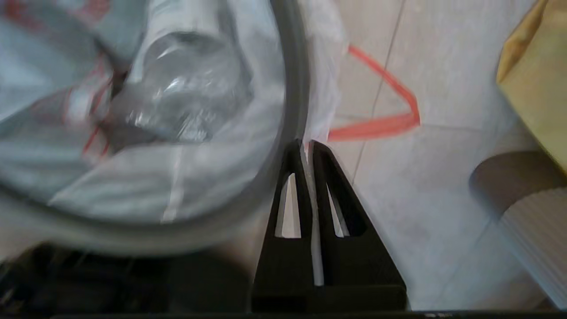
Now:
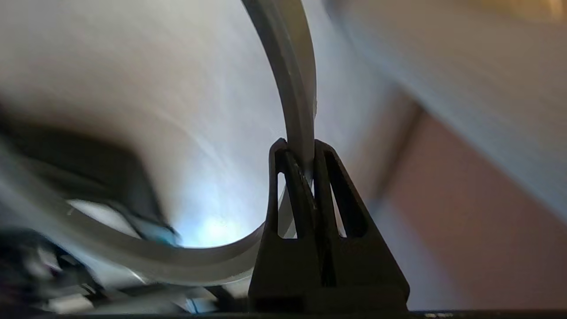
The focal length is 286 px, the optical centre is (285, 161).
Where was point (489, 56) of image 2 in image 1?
out of view
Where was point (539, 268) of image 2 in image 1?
out of view
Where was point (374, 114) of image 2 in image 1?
[500, 288]
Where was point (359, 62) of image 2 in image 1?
[494, 238]
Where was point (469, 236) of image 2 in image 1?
out of view
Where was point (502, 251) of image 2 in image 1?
out of view
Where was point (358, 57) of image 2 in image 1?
[495, 235]
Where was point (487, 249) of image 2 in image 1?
out of view
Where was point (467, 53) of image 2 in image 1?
out of view
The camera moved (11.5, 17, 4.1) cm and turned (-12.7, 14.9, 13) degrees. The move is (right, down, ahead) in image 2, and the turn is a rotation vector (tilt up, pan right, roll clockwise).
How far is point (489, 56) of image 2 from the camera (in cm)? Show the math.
Match in image 1: out of view, so can't triangulate
Depth by eye: about 26.6 cm
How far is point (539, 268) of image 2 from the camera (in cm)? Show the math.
Match in image 1: out of view, so can't triangulate
Depth by eye: about 63.0 cm
